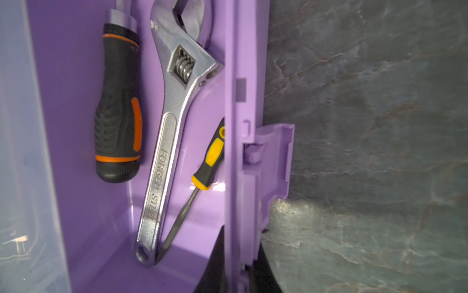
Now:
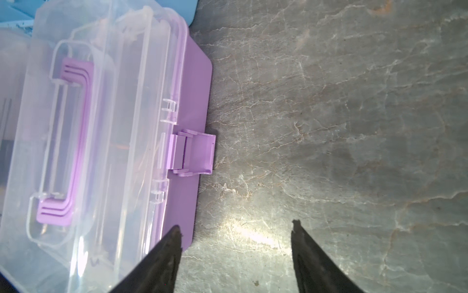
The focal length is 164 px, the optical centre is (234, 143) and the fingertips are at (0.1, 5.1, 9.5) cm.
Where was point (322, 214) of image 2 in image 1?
[321, 192]
